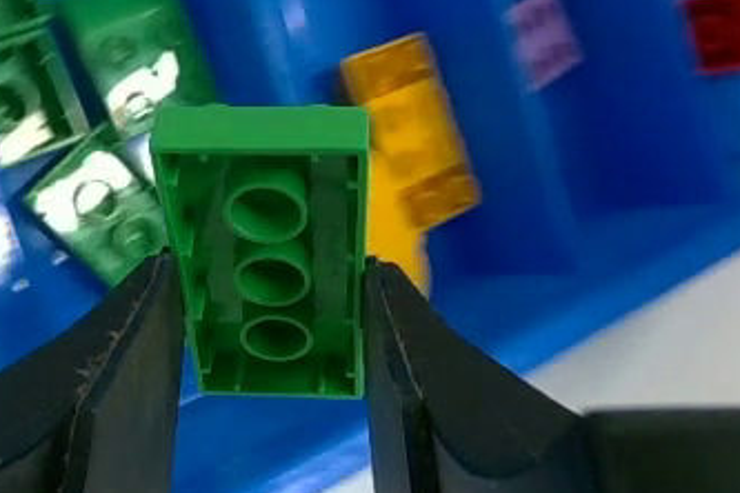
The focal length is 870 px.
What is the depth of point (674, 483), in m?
0.032
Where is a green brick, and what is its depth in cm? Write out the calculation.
Pixel: (261, 245)
Endpoints: (174, 250), (363, 253)
Apparent size = sqrt((363 - 174)^2 + (253 - 250)^2) = 189 px
Actual size: about 3.0 cm
Distance = focal length * actual size / apparent size = 870 * 3.0 / 189 = 13.8 cm
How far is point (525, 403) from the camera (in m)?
0.084
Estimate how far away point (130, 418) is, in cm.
10.1
